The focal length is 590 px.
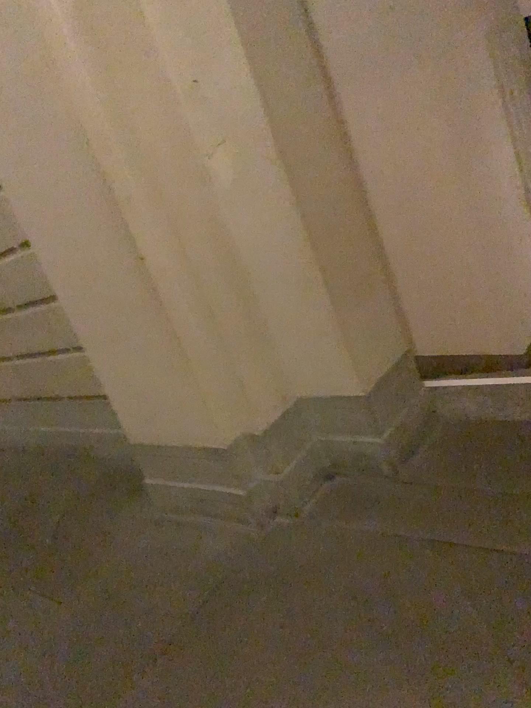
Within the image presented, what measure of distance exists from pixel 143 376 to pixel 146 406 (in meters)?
0.15

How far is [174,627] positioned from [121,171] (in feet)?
4.56

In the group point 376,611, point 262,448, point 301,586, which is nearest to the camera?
point 376,611

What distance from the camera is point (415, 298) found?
120 inches

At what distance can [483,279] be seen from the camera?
3.76 m

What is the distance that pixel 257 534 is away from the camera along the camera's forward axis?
2061 millimetres

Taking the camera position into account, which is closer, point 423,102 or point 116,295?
point 116,295

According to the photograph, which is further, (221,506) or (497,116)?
(497,116)

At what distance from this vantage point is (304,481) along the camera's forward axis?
214 cm

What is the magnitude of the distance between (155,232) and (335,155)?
66 centimetres

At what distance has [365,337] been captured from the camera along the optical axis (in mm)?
2029

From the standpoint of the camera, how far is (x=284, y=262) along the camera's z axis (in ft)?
6.36

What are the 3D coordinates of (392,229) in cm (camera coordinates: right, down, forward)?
(64, -58, 291)

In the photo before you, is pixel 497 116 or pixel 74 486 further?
pixel 497 116

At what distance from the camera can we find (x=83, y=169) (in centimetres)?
178

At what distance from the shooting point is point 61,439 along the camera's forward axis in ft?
11.7

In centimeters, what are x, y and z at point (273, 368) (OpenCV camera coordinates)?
(4, 8, 212)

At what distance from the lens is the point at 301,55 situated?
189 cm

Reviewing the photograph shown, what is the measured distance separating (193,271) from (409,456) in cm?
103

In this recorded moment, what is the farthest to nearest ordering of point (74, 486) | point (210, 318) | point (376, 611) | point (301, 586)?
1. point (74, 486)
2. point (210, 318)
3. point (301, 586)
4. point (376, 611)

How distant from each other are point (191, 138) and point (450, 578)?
151cm

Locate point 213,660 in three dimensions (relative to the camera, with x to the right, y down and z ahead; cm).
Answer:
(-14, 86, 160)

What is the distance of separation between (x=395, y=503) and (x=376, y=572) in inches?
12.0
